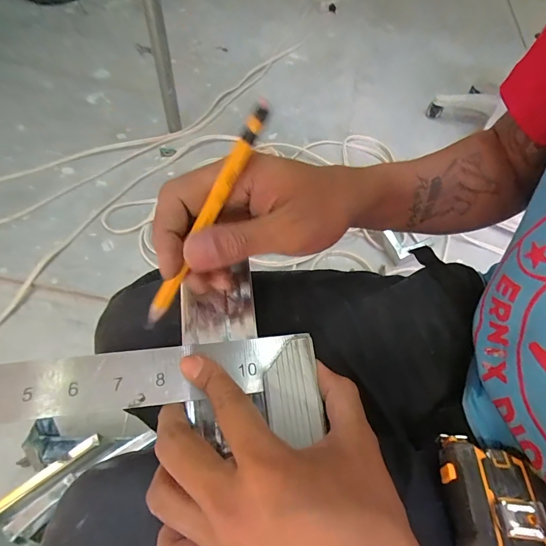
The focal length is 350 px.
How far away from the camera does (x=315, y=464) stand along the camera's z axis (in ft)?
0.55

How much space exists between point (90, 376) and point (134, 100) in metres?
1.20

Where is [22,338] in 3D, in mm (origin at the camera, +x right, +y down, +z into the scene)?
(-516, 136, 728)

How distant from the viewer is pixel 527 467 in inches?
9.75

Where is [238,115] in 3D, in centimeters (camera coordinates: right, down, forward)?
(-11.6, -52.5, 117.5)

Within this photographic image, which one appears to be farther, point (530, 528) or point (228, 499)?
point (530, 528)

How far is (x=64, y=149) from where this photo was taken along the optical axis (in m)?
0.97

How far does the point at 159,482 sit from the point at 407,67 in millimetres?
1874

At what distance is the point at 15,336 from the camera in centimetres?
72.7

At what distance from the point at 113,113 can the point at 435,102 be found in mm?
1054

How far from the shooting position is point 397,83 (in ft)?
5.05

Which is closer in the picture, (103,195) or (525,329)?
(525,329)

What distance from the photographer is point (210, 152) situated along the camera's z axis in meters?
1.07

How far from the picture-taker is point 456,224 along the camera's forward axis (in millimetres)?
332

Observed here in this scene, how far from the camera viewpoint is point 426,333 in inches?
12.71

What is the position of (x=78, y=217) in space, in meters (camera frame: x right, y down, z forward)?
(-0.486, -0.140, 0.882)

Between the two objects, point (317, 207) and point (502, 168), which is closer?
point (317, 207)

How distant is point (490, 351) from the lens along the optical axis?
275 millimetres

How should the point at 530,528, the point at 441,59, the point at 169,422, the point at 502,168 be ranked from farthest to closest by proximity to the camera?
1. the point at 441,59
2. the point at 502,168
3. the point at 530,528
4. the point at 169,422

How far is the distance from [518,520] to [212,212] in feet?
0.89

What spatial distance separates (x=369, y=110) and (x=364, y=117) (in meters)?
0.04

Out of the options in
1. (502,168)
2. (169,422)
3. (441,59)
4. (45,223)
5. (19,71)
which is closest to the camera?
(169,422)

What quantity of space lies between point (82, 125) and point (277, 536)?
126.4 centimetres
